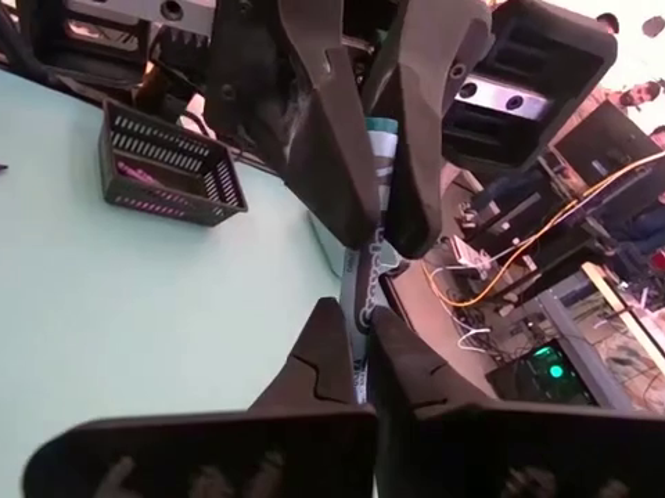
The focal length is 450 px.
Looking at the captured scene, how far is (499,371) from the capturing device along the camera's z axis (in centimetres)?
271.7

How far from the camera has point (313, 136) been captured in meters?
0.118

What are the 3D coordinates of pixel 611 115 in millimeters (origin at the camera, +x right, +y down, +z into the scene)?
(1805, -866, 2954)

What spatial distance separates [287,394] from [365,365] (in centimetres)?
3.0

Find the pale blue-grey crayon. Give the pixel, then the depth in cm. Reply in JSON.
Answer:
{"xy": [363, 278], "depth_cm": 10.1}

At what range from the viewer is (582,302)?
277.0 cm

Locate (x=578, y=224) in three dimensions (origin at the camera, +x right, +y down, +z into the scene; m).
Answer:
(1.570, -0.155, 2.916)

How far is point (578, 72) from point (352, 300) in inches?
5.58

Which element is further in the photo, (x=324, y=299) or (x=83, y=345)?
(x=83, y=345)

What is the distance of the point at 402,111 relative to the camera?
122mm

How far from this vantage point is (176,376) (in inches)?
14.79

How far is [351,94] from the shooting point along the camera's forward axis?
11.7 cm

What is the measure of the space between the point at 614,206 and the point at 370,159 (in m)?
3.322

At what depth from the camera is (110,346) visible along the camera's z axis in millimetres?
350

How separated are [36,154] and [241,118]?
35.7 cm

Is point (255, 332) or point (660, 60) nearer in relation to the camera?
point (255, 332)

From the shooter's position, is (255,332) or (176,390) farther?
(255,332)

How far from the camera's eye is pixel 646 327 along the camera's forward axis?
2.525 meters
